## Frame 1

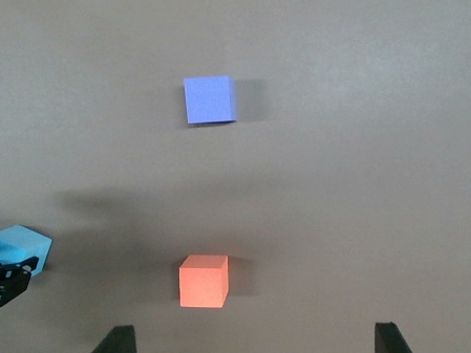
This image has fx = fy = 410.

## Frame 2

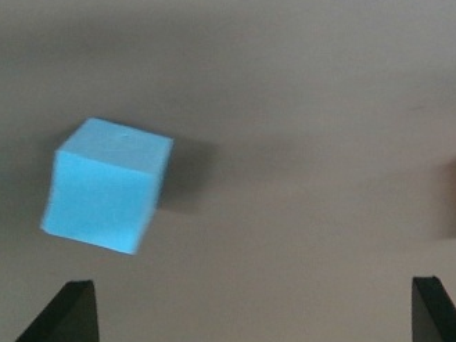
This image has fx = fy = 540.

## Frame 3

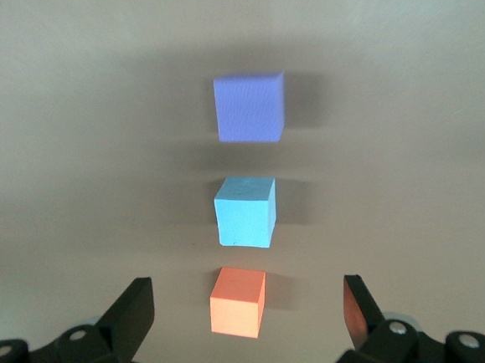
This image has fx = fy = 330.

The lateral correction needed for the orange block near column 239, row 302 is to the left.
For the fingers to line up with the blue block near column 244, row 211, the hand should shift 1.5 cm to the left.
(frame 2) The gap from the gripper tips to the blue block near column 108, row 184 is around 18.3 cm.
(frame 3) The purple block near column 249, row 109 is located 17.5 cm from the end effector's fingertips.
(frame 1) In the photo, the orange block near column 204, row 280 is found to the left of the gripper.
